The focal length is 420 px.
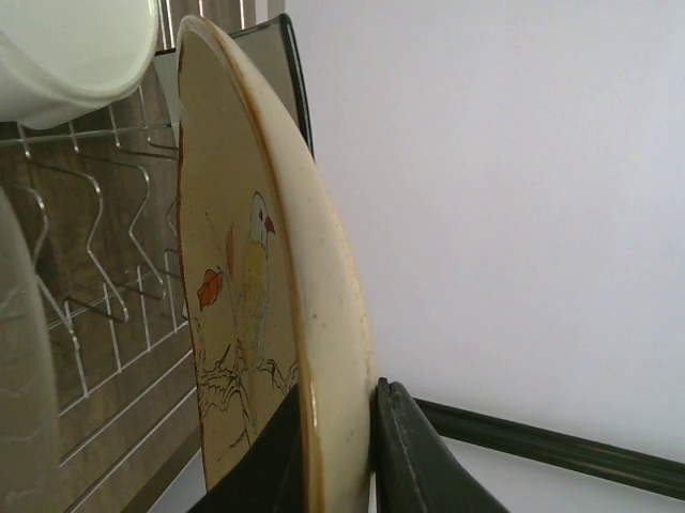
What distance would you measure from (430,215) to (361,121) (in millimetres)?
133

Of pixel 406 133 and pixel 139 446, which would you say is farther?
pixel 406 133

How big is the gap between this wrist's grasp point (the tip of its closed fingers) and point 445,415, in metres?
0.510

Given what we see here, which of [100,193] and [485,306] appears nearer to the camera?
[100,193]

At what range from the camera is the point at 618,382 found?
1.565 feet

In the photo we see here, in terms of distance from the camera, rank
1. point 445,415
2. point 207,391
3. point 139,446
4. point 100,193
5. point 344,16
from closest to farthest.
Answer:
point 207,391, point 100,193, point 139,446, point 344,16, point 445,415

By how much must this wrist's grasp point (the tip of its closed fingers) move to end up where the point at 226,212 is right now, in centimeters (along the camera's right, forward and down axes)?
(-4.9, 7.8, -5.3)

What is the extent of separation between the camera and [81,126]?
279 millimetres

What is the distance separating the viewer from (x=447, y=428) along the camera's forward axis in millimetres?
545

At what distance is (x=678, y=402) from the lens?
463 mm

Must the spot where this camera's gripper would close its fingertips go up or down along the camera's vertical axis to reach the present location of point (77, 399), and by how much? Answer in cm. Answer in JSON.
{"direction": "down", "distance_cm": 7.2}

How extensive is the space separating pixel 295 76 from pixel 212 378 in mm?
140

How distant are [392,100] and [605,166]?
0.223 metres

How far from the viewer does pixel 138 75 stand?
9.18 inches

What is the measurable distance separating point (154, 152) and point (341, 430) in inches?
13.23

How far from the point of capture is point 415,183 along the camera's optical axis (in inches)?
18.64

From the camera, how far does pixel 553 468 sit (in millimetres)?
513

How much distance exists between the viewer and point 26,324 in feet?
0.618

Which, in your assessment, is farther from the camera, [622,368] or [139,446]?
[622,368]

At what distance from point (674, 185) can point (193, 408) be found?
0.532 metres

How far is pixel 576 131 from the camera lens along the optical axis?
1.320ft

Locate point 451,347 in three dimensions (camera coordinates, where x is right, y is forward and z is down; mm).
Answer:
(142, 533, 117)

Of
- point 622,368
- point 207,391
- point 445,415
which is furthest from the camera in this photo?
point 445,415

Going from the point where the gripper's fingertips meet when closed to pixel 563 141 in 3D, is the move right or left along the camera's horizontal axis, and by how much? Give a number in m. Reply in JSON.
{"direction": "right", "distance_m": 0.219}

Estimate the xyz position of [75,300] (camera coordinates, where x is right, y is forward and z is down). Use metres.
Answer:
(-0.187, 0.292, 0.031)

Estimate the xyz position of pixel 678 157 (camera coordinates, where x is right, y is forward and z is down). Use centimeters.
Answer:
(31.3, 38.3, -9.2)

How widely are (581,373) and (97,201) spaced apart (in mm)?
528
